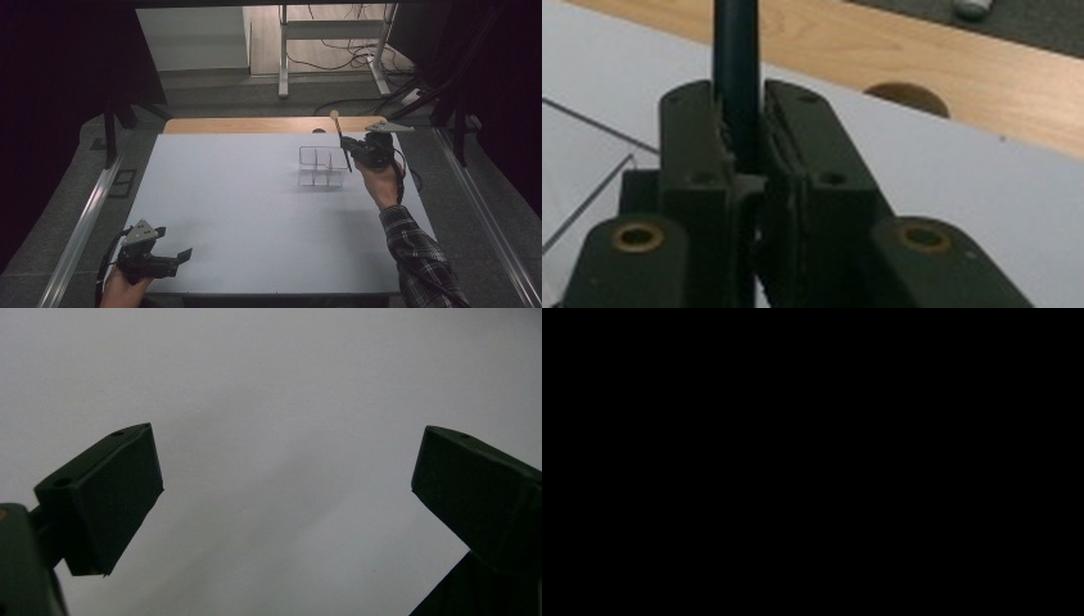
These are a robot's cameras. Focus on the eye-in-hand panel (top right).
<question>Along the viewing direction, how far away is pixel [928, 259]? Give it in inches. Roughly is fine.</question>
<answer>Approximately 3in.</answer>
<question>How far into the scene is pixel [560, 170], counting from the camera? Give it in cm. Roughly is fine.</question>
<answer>Approximately 21cm.</answer>
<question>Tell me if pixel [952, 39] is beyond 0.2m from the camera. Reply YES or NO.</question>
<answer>YES.</answer>
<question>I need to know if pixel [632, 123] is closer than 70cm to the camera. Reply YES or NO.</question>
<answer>YES.</answer>
